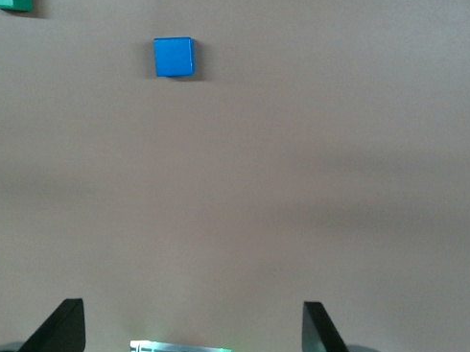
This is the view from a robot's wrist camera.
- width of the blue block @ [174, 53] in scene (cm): 5.2
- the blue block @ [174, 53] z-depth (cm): 49.8
